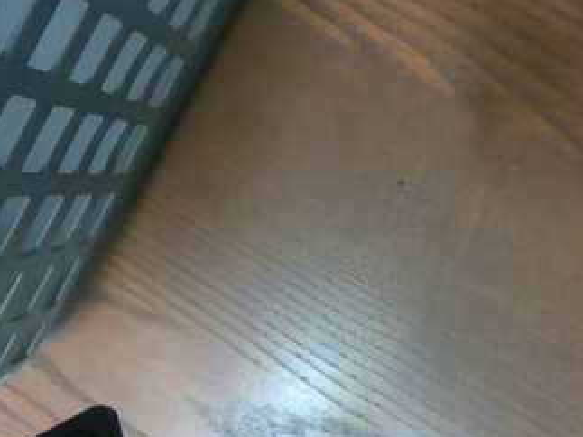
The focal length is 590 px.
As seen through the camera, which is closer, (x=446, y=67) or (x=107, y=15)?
(x=107, y=15)

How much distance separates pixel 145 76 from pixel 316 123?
9.6cm

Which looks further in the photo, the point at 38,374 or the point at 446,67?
the point at 38,374

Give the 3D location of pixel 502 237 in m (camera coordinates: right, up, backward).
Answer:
(0.113, -0.010, -0.301)

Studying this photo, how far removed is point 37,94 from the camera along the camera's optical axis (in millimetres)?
207

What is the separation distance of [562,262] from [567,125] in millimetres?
73

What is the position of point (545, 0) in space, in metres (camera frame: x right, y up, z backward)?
(0.135, 0.116, -0.295)

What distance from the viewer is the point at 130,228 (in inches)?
13.90

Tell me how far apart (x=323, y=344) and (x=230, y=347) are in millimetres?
54

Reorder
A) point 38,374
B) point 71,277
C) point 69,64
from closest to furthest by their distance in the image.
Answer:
1. point 69,64
2. point 71,277
3. point 38,374

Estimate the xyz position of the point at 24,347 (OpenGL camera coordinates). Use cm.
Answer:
(-12.8, -6.4, -31.4)

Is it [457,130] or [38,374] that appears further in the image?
[38,374]

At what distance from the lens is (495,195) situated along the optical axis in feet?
0.990

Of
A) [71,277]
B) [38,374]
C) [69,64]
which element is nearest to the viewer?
[69,64]

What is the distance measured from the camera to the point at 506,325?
0.985 feet

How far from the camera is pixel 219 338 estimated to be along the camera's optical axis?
0.341 m

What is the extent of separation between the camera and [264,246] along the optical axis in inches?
13.16

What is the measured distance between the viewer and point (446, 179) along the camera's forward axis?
309mm

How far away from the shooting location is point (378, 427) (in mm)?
318

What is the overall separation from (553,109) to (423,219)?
91mm

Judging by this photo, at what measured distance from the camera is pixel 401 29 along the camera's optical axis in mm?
315

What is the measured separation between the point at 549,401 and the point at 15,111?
0.902ft

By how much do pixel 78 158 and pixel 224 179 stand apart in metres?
0.099
